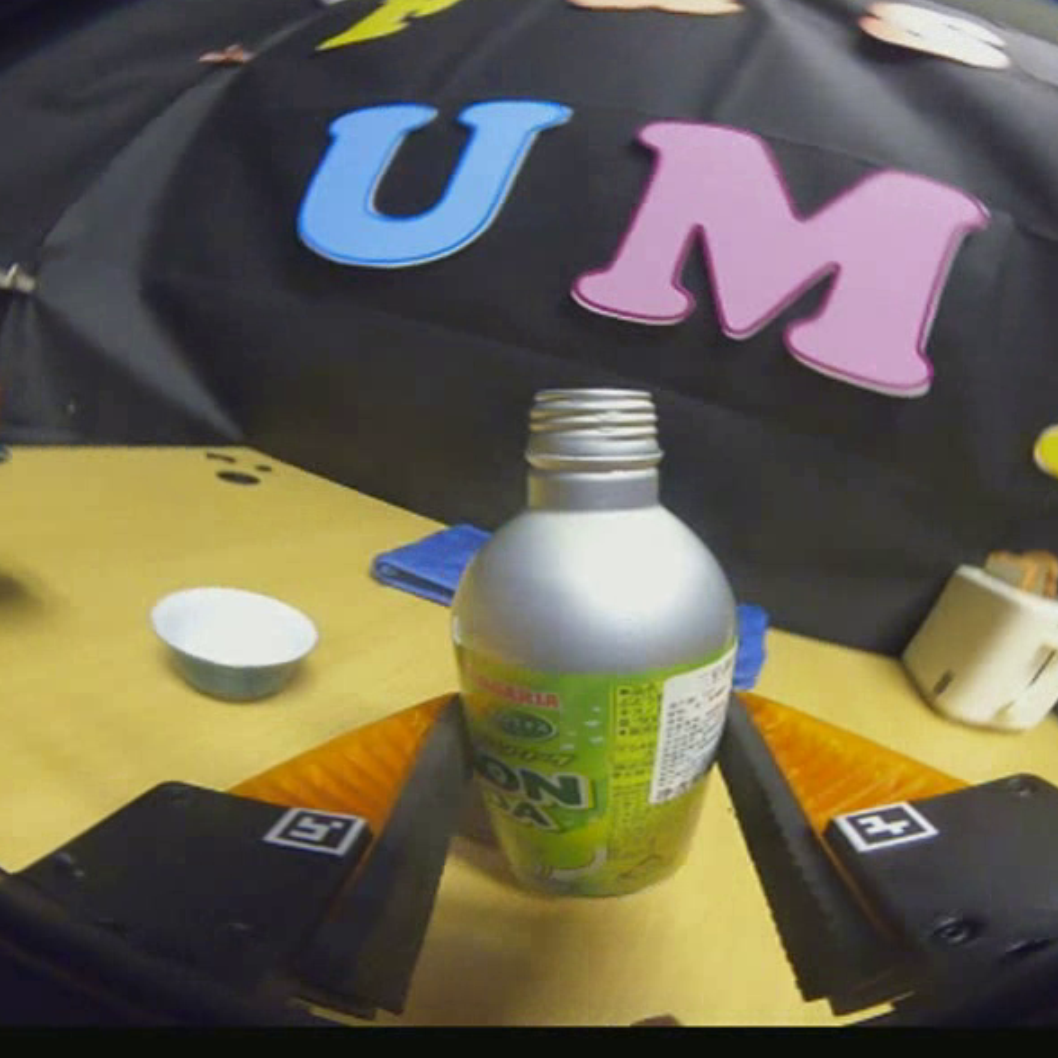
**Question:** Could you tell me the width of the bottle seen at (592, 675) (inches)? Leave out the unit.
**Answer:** 2.5

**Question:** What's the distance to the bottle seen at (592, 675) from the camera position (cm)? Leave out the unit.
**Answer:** 10.3

